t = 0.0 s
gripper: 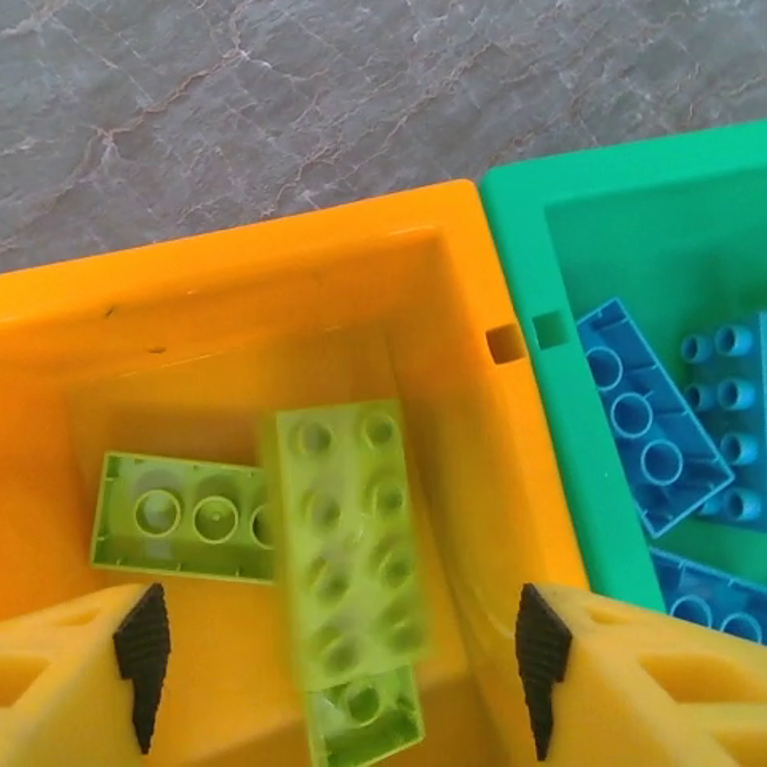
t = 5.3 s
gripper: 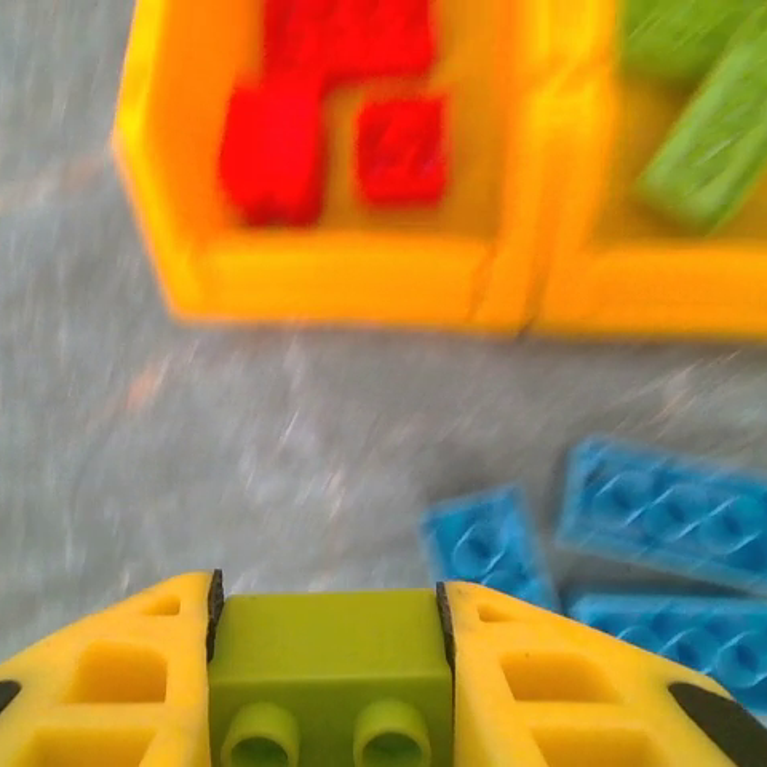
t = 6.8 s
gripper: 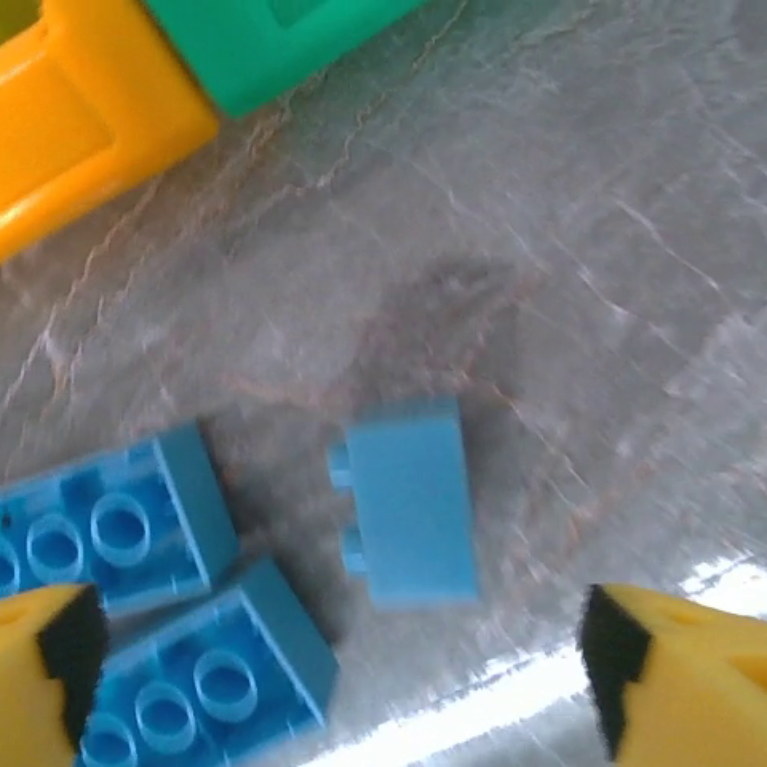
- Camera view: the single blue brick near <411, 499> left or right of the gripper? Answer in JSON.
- {"estimate": "right"}
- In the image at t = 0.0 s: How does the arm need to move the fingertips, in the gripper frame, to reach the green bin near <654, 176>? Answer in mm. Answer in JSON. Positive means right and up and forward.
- {"right_mm": 65, "up_mm": 54, "forward_mm": 67}
